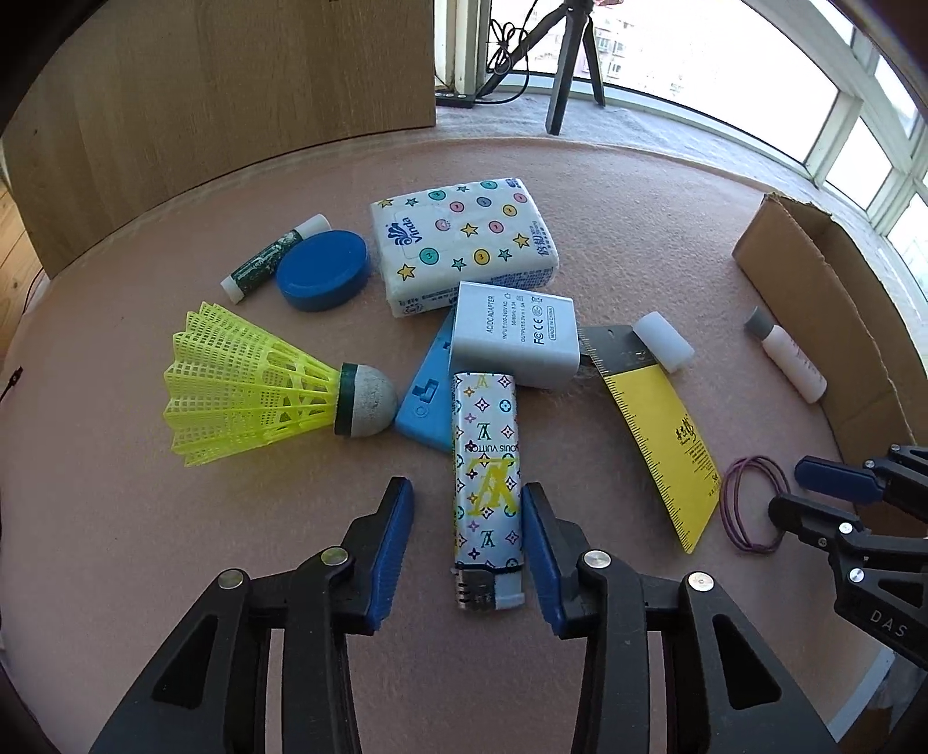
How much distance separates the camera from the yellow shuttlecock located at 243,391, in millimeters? ~97 mm
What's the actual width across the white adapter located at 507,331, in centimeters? ~4.6 cm
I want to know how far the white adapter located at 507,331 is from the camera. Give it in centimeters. ~12.5 cm
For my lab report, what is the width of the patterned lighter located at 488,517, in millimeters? ~21 mm
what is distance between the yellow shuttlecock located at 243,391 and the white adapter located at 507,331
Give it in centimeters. ~9.2 cm
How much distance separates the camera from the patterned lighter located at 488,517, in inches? ~4.3 in
